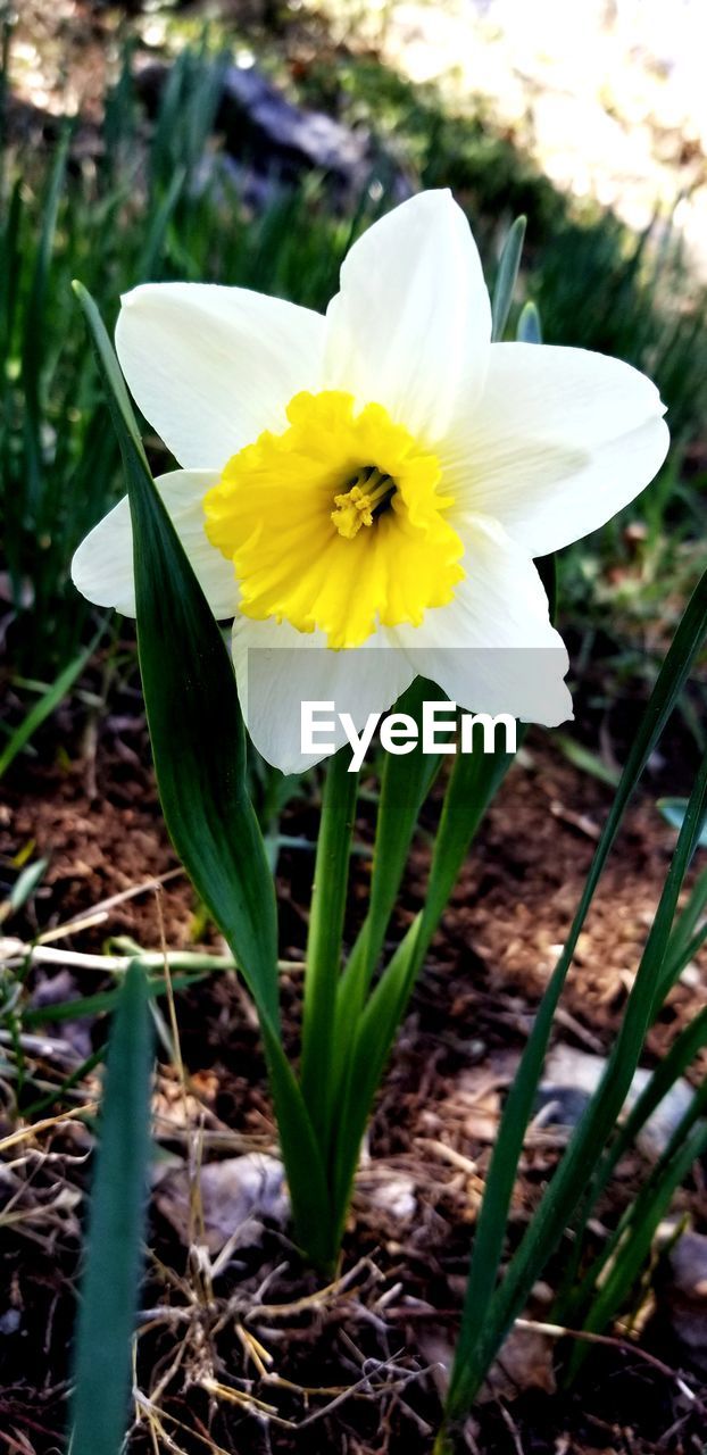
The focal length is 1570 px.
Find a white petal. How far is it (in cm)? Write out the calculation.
Pixel: (412, 317)
Edges: (406, 425), (424, 192)
Size in the image = √((424 - 406)² + (425 - 192)²) = 234 px
True size ≈ 4.0 cm
Depth = focal length × true size / size in the image = 1570 × 4.0 / 234 = 26.8 cm
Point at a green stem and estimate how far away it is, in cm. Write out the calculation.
Pixel: (327, 937)
Edges: (316, 1132), (342, 748)
Size in the image = √((342 - 316)² + (1132 - 748)²) = 385 px
True size ≈ 7.7 cm
Depth = focal length × true size / size in the image = 1570 × 7.7 / 385 = 31.4 cm
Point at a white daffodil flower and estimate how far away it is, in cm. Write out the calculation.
Pixel: (374, 476)
Edges: (134, 398), (601, 524)
Size in the image = √((601 - 134)² + (524 - 398)²) = 484 px
True size ≈ 8.4 cm
Depth = focal length × true size / size in the image = 1570 × 8.4 / 484 = 27.2 cm
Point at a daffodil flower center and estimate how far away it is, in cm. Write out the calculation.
Pixel: (335, 521)
Edges: (244, 448), (446, 603)
Size in the image = √((446 - 244)² + (603 - 448)²) = 255 px
True size ≈ 4.5 cm
Depth = focal length × true size / size in the image = 1570 × 4.5 / 255 = 27.7 cm
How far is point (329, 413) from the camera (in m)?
0.273
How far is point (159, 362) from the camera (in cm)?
27.4
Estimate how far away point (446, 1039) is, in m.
0.450
